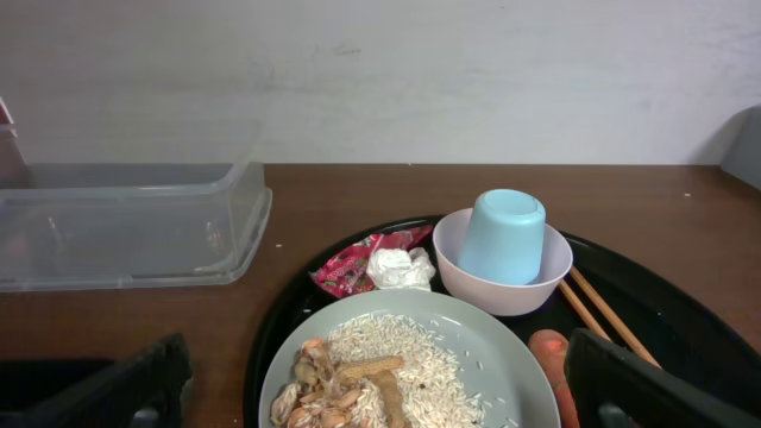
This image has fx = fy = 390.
**Question:** Taking the camera as the origin, where is the white tissue? Express it as x, y, z in centimetres along x right, y down, z forward.
**Answer:** (1.6, 4.9, 34.7)

**Question:** x, y, z in centimetres of the red wrapper relative to the camera (x right, y down, z forward)?
**Answer:** (-3.7, 6.0, 36.0)

